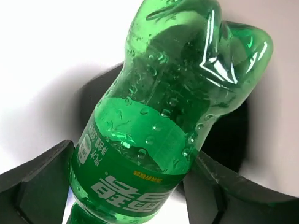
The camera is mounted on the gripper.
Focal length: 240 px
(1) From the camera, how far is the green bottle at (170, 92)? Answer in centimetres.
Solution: Depth: 10.7 centimetres.
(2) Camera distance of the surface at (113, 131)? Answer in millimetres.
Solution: About 108 millimetres from the camera.
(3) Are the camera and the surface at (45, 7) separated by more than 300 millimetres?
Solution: Yes.
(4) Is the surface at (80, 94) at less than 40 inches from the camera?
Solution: Yes.
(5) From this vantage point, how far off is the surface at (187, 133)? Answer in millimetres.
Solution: Maybe 113 millimetres.
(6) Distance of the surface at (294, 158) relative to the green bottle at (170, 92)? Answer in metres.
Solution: Estimated: 0.823 metres.
